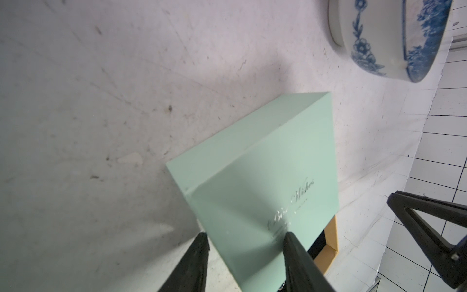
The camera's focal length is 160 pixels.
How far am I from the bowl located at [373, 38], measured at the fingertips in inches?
5.4 inches, roughly.
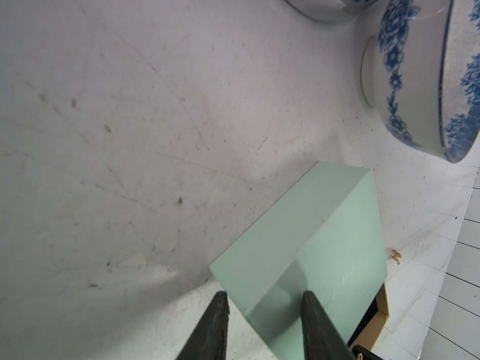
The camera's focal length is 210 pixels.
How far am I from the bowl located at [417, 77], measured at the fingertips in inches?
4.8 inches, roughly.
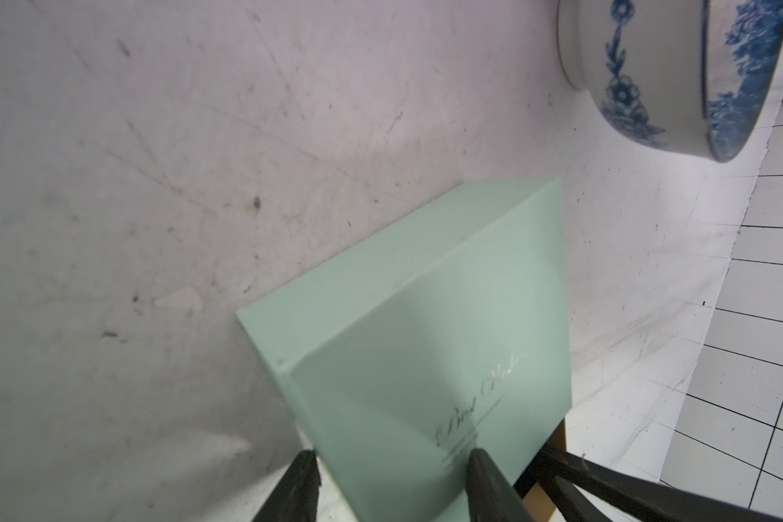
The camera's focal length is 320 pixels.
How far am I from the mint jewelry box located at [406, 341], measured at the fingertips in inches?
1.8 inches, roughly.
